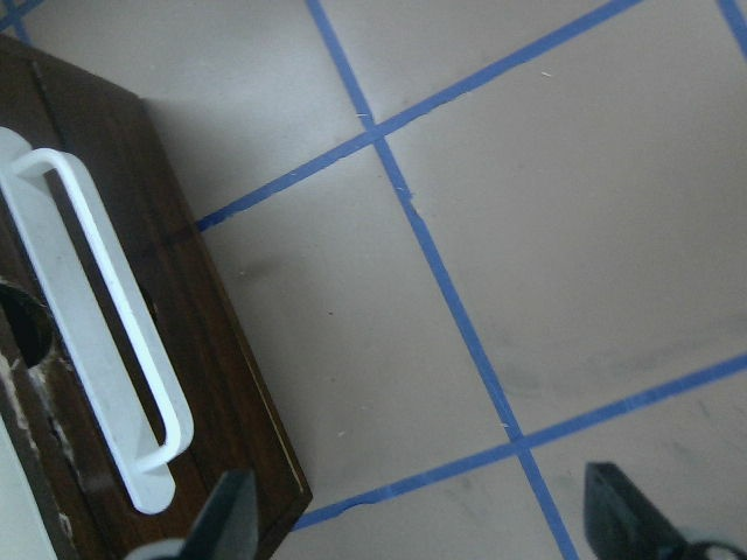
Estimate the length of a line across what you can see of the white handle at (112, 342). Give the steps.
Actual span ≈ 18.2 cm
Edge pixels: (32, 150), (173, 486)
Span in the image = √((173 − 32)² + (486 − 150)²) = 364 px
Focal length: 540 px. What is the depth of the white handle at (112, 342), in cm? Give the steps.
Distance = focal length × actual span / span in the image = 540 × 18.2 / 364 = 27.0 cm
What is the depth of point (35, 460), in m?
0.221
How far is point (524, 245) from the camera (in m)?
0.372
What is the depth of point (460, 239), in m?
0.382
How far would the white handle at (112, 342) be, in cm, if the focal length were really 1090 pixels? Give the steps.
Distance = focal length × actual span / span in the image = 1090 × 18.2 / 364 = 54.5 cm
